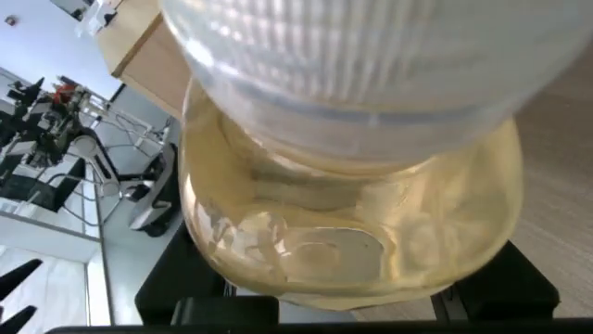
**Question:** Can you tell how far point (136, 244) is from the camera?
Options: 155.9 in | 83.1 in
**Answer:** 83.1 in

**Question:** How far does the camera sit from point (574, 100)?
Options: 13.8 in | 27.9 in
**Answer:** 13.8 in

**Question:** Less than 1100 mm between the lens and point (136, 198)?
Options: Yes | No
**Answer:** No

